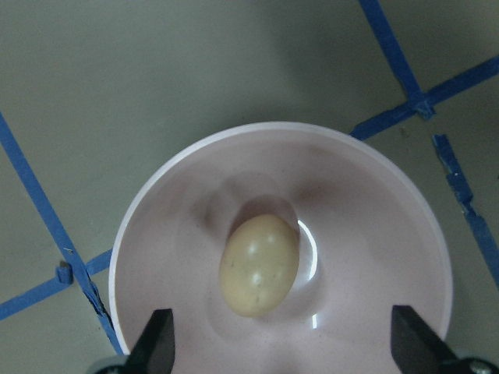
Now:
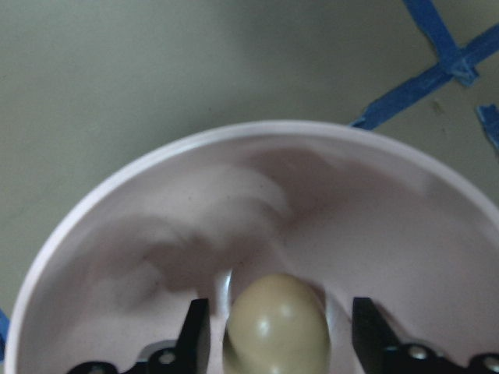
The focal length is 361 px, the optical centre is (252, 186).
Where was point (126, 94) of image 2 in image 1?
[185, 101]
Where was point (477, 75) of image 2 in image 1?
[434, 113]
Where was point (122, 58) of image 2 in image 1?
[186, 76]
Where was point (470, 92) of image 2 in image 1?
[428, 124]
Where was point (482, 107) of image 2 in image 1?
[436, 136]
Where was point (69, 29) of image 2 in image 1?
[151, 52]
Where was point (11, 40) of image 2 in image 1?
[110, 56]
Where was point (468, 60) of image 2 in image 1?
[428, 101]
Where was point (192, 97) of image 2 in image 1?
[231, 108]
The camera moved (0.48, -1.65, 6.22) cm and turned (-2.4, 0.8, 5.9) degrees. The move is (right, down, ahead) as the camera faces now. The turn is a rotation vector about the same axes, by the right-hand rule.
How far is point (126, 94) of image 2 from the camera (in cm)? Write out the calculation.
Match in image 1: (185, 101)
Lens distortion: small
With the camera's turn undone = (185, 101) rotated by (2.4, -0.8, -5.9) degrees = (170, 92)
Parallax in x = 170 − 126 = 44 px
Pixels from centre = 170 − 252 = -82 px
Depth = (focal length × move right − pixels from centre × move ahead) ÷ parallax = (361 × 0.48 − (-82) × 6.22) ÷ 44 = (173.28 − (-510.04)) ÷ 44 = 683.32 ÷ 44 = 15.5 cm
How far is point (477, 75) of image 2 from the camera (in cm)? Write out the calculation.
Match in image 1: (434, 113)
Lens distortion: small
With the camera's turn undone = (434, 113) rotated by (2.4, -0.8, -5.9) degrees = (420, 79)
Parallax in x = 420 − 477 = -57 px
Pixels from centre = 420 − 252 = 168 px
Depth = (focal length × move right − pixels from centre × move ahead) ÷ parallax = (361 × 0.48 − 168 × 6.22) ÷ (-57) = (173.28 − 1044.96) ÷ (-57) = -871.68 ÷ (-57) = 15.3 cm
